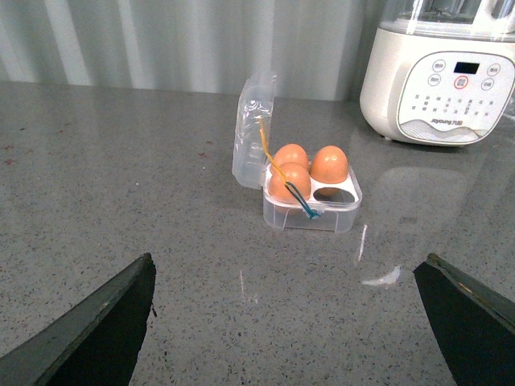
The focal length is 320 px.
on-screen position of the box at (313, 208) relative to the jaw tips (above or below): above
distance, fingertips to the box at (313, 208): 8 inches
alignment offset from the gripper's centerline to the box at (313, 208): right 2 inches, then down 4 inches
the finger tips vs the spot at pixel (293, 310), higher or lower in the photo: higher
